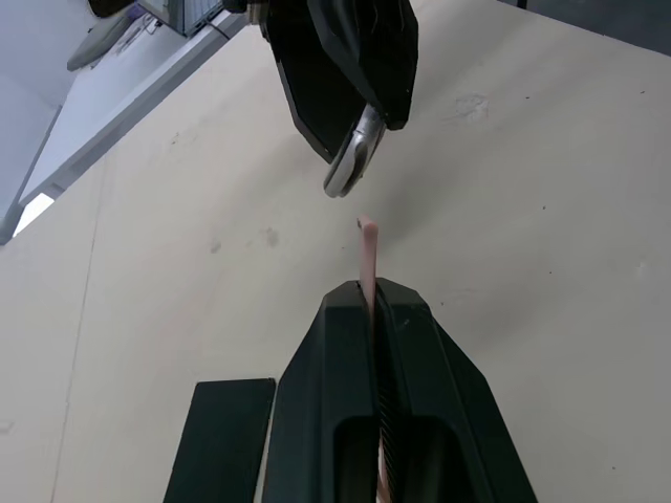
How far is point (419, 241) from me, looking through this camera (m)? Return JSON. -> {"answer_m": 0.195}
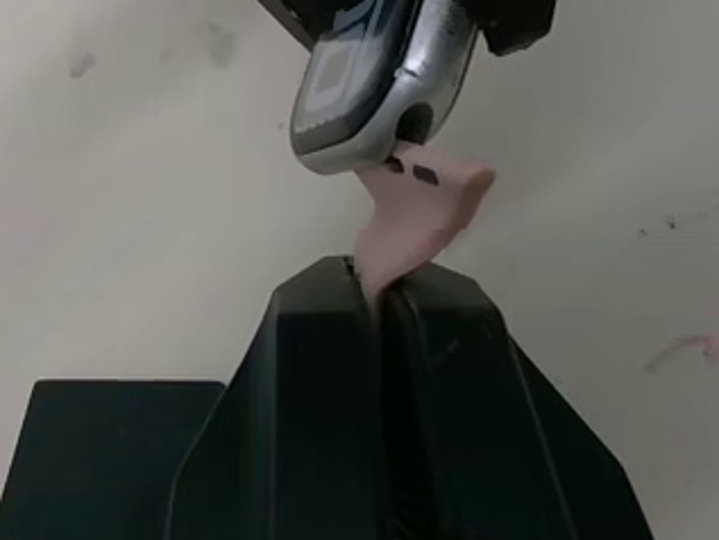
How far is point (667, 359) from me, looking through this camera (m)? Return JSON. -> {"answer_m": 0.141}
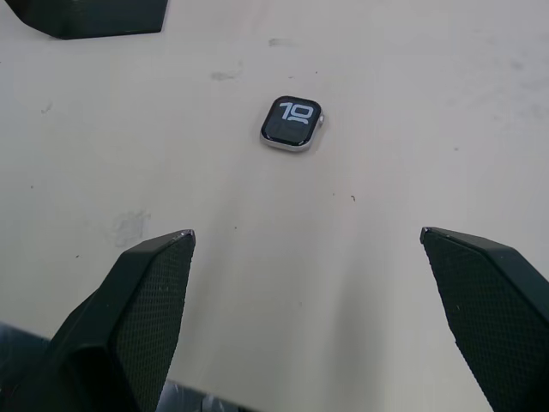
How far is point (246, 52) from me, looking through this camera (m)? Return JSON. -> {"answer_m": 0.274}
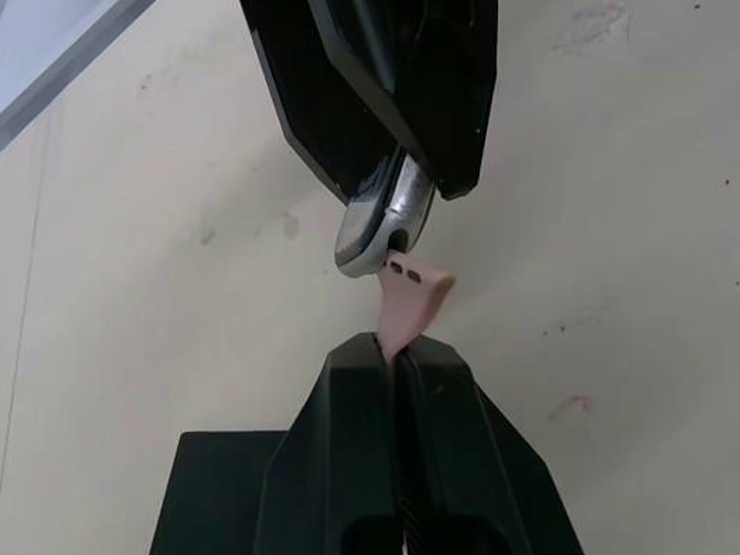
How far is point (364, 210) from me, looking through this camera (m)? Return JSON. -> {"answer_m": 0.104}
